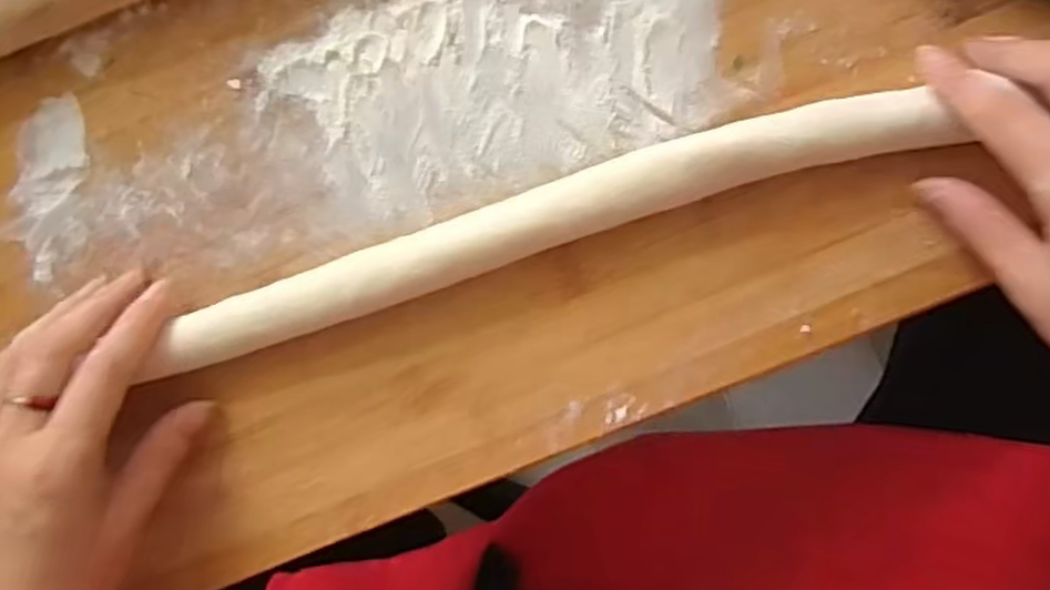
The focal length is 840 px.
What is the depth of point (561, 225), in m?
0.317
